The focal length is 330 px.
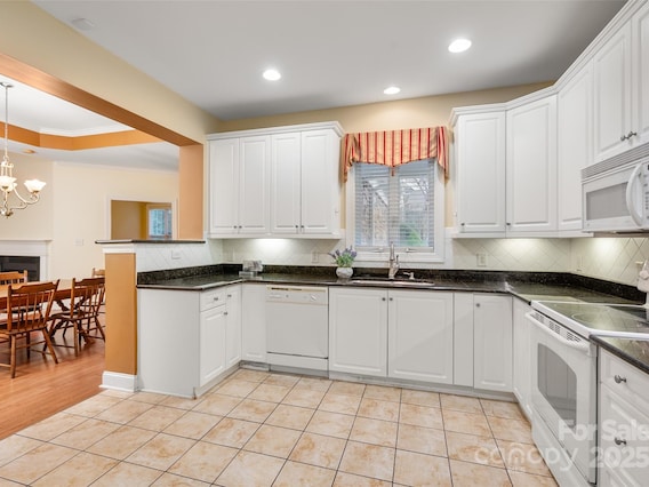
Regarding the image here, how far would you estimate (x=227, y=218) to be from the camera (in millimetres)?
3720

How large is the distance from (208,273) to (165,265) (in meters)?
0.67

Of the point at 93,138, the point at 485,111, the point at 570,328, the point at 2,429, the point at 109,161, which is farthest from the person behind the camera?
the point at 109,161

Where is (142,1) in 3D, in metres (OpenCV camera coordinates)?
(-1.14, -1.51, 2.05)

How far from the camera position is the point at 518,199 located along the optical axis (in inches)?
113

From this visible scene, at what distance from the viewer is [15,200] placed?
18.0 ft

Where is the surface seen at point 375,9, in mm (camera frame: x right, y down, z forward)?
(325, -1514, 2182)

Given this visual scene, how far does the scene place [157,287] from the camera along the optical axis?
2.77 metres

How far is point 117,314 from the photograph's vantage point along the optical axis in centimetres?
289

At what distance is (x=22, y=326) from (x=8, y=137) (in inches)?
107

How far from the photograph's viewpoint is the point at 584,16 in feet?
7.56

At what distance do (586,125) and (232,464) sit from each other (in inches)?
121

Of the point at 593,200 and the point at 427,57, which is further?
the point at 427,57

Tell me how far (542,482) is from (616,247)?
164 cm

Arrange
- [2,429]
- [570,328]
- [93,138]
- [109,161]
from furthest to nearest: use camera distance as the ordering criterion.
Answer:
[109,161] > [93,138] > [2,429] > [570,328]

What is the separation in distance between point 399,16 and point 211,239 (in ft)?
9.44

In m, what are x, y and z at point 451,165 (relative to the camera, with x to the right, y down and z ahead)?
(1.27, -0.78, 3.40)

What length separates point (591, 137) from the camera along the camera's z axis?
221 centimetres

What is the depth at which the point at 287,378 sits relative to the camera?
3.17 m

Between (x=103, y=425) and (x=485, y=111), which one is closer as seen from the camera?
(x=103, y=425)

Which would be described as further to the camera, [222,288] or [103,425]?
[222,288]

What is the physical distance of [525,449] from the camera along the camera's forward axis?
214cm

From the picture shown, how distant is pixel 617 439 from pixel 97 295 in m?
5.20
